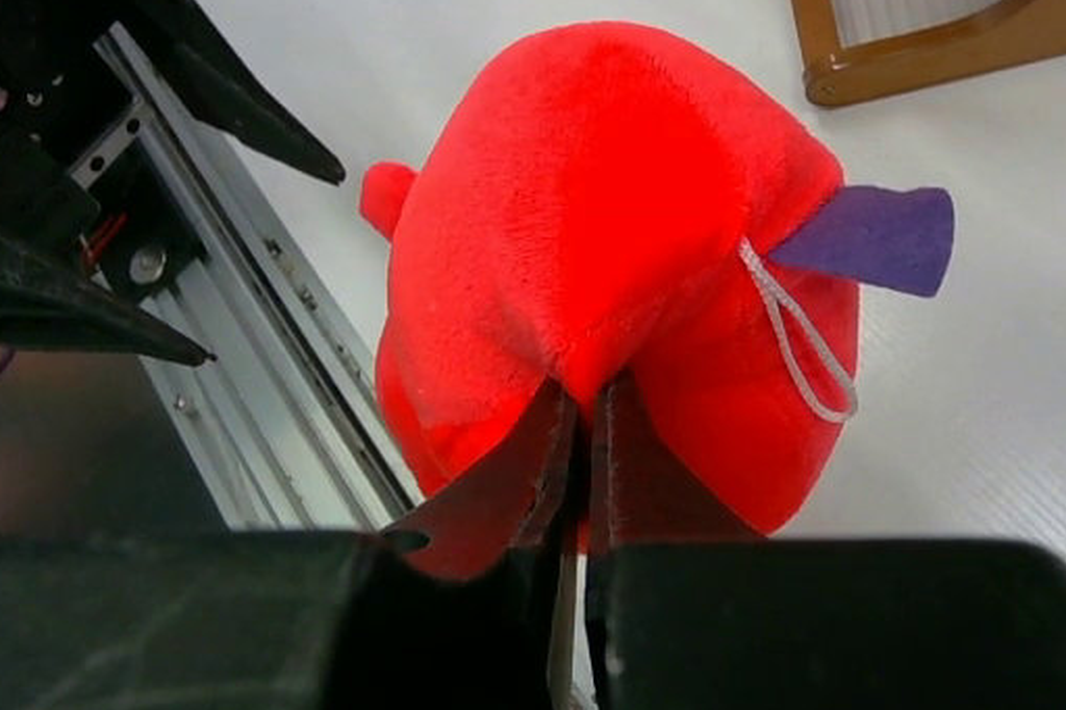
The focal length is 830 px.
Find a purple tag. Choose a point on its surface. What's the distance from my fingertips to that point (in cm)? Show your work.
Where the fingertips would meet: pixel (593, 383), depth ≈ 14.9 cm
Purple tag: pixel (879, 238), depth ≈ 14.6 cm
Ahead = object depth - fingertip depth = 14.6 - 14.9 = -0.3 cm
Right of the fingertips ≈ 5.1 cm
Down from the fingertips ≈ -2.6 cm
Distance = √(ahead² + right² + down²) = √((-0.3)² + 5.1² + (-2.6)²) = 5.7 cm
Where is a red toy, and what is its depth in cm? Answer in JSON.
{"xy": [588, 217], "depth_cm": 14.2}
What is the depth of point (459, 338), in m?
0.152
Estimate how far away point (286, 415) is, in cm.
49.7
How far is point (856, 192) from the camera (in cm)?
15.7
